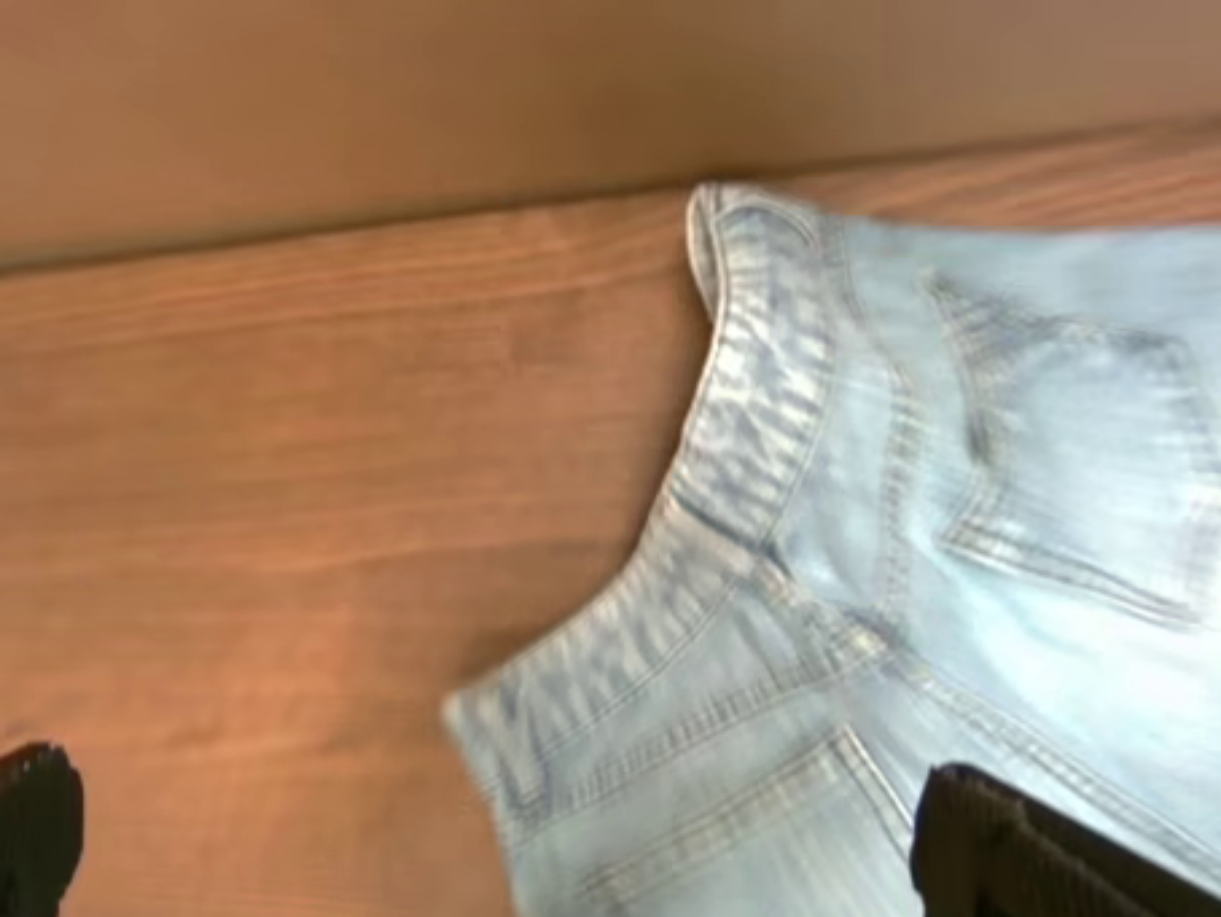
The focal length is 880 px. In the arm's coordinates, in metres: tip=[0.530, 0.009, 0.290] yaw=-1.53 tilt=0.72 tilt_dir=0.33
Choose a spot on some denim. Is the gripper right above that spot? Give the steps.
Denim: pixel (993, 563)
Going straight down, the gripper lands at: (667, 721)
Gap right in the picture ≈ 0.131 m
Gap up in the picture ≈ 0.063 m
Picture right, in the arm's axes = (cos(yaw), sin(yaw)) = (cos(-1.53), sin(-1.53)) = (0.041, -0.999)
Picture up, in the arm's axes = (-sin(yaw), cos(yaw)) = (0.999, 0.041)
Move = gap right × picture right + gap up × picture up = 0.131 × (0.041, -0.999) + 0.063 × (0.999, 0.041) = (0.068, -0.128) m
New position = tip + move = (0.530, 0.009) + (0.068, -0.128) = (0.598, -0.119) m
Distance to move = √(0.068² + (-0.128)²) = 0.145 m
Lined up (within 0.02 m)? 0.145 ≥ 0.02, so no
